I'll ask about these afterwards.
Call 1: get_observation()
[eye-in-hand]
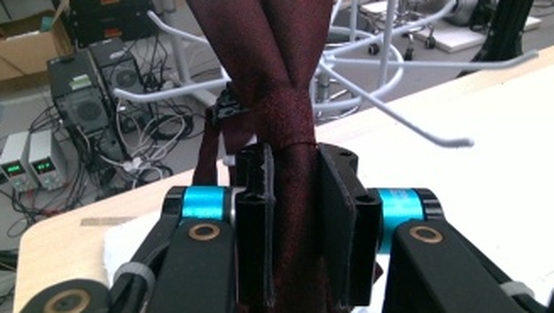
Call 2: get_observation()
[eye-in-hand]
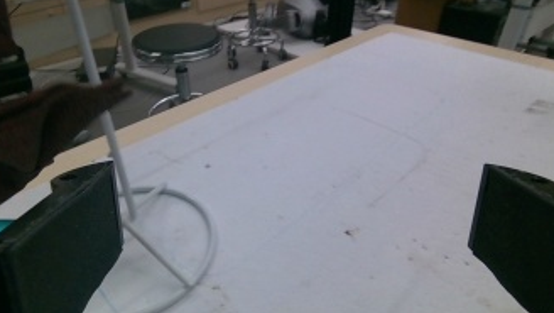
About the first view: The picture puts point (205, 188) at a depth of 8.6 centimeters.
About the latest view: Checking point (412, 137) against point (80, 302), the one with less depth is point (80, 302).
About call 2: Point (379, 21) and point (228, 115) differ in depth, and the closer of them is point (228, 115).
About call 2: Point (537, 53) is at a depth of 236.6 centimeters.
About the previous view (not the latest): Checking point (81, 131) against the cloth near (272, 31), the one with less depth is the cloth near (272, 31).
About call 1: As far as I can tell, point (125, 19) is 238.5 centimeters from the camera.
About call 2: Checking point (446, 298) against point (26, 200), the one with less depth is point (446, 298).
